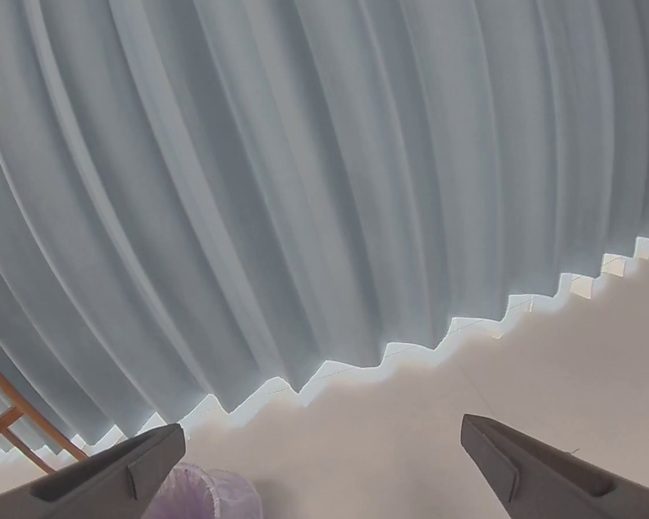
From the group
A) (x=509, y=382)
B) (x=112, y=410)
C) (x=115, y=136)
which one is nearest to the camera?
(x=115, y=136)

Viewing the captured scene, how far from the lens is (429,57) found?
0.528 meters

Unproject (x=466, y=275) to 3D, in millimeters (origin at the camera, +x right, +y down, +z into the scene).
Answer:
(375, 40, 753)

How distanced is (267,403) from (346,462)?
32.1 cm

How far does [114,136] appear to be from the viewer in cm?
52.3

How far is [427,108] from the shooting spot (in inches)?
22.82

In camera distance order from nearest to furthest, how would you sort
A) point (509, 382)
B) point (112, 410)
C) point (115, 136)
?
point (115, 136) < point (509, 382) < point (112, 410)

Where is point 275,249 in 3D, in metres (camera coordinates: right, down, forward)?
(-0.115, -0.025, 0.702)

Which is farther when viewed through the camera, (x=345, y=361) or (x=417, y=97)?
(x=345, y=361)

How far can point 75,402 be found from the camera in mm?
739

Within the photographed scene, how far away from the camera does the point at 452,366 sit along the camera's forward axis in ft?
2.384

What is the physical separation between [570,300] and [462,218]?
1.587 feet

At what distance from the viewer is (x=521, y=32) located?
0.490m

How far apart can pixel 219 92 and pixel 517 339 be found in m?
0.937

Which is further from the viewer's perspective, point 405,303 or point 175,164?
point 405,303

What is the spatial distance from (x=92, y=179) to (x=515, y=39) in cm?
91.9

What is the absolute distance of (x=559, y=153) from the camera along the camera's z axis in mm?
595

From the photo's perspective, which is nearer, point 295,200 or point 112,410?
point 295,200

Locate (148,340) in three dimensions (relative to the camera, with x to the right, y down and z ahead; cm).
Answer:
(-47.5, 21.1, 72.4)

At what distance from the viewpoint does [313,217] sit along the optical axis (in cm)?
61.9

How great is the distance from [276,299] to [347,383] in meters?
0.322

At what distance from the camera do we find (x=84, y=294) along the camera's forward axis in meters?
0.599

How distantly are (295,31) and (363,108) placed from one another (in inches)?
7.64
